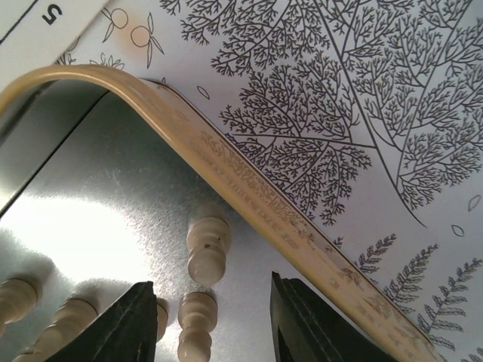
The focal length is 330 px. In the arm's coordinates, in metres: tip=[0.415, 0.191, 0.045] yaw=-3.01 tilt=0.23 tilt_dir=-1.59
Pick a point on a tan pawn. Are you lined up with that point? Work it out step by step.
Tan pawn: at (198, 307)
Going straight down, the gripper lands at: (220, 291)
Offset right in the image ≈ -0.008 m
Offset up in the image ≈ -0.020 m
Image right, in the arm's axes = (cos(yaw), sin(yaw)) = (cos(-3.01), sin(-3.01)) = (-0.991, -0.131)
Image up, in the arm's axes = (-sin(yaw), cos(yaw)) = (0.131, -0.991)
Move = offset right · image right + offset up · image up = -0.008 · (-0.991, -0.131) + (-0.020) · (0.131, -0.991) = (0.005, 0.021) m
Target = tip + move = (0.415, 0.191) + (0.005, 0.021) = (0.420, 0.212) m
Length of the move = √(0.005² + 0.021²) = 0.022 m
Lined up (within 0.02 m)? 0.022 ≥ 0.02, so no
